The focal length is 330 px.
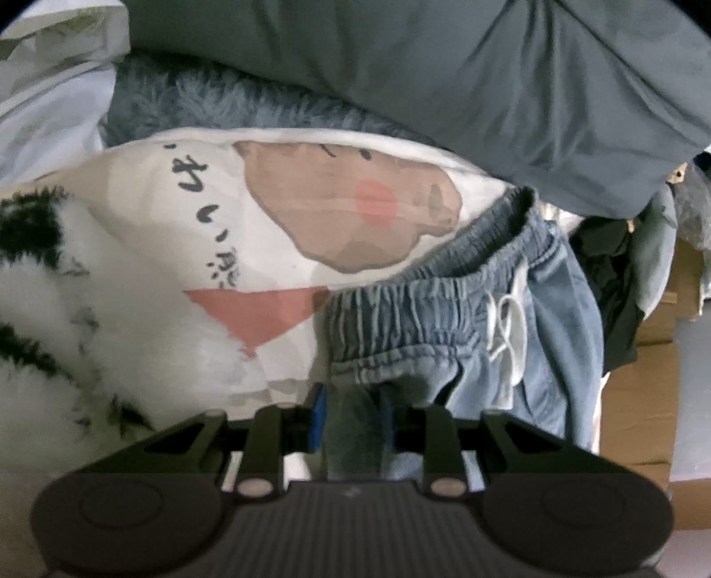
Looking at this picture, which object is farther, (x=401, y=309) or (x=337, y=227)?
(x=337, y=227)

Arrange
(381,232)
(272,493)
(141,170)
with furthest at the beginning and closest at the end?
(381,232) → (141,170) → (272,493)

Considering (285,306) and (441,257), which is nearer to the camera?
(285,306)

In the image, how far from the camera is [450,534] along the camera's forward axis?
48 millimetres

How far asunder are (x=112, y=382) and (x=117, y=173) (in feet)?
0.303

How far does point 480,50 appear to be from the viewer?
15.9cm

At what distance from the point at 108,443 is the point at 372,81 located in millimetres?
239

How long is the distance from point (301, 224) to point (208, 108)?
0.103 meters

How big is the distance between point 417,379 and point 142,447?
0.117m

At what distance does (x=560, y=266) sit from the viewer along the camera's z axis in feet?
0.956

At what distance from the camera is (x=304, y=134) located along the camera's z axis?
204 mm

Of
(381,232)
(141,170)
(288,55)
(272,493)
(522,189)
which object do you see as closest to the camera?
(272,493)

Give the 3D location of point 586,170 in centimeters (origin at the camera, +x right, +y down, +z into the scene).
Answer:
(26.8, -16.8, 28.5)

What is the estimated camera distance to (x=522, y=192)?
0.325m

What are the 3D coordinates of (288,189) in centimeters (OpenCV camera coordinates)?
(-3.8, -7.4, 18.1)

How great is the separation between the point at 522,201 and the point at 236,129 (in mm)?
299

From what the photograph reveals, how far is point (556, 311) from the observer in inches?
11.21

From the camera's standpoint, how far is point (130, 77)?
12.7cm

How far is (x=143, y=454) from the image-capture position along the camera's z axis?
0.068 metres

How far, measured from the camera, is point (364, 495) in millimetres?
61

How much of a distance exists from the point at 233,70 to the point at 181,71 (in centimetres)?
3.7

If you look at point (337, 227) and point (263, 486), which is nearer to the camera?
point (263, 486)

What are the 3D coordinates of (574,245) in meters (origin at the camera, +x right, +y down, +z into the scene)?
(0.295, -0.095, 0.365)
